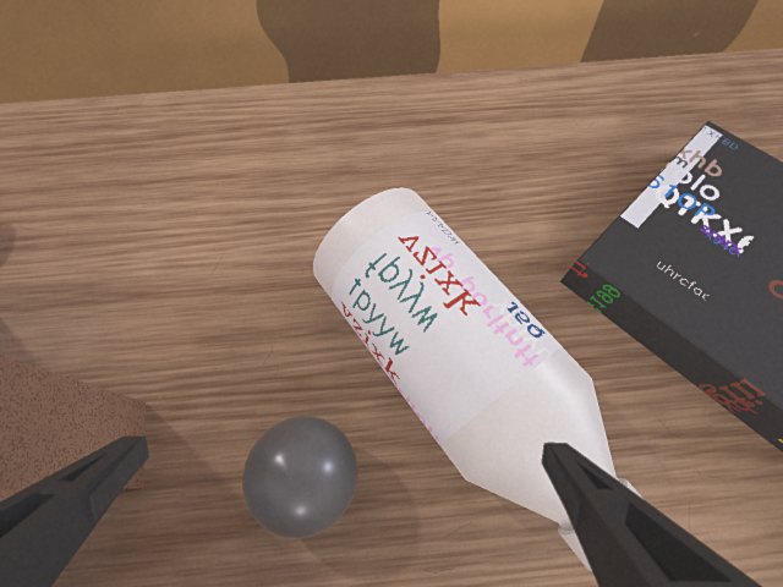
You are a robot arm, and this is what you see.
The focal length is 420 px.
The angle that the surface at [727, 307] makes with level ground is 0°.
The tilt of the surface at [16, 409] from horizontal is 90°.
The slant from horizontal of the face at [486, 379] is 17°.
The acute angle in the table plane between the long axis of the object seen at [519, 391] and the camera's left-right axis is 54°.
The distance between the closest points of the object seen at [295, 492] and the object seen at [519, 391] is 27 millimeters.
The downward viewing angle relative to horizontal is 65°.
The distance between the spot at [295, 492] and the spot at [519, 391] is 81 millimeters.
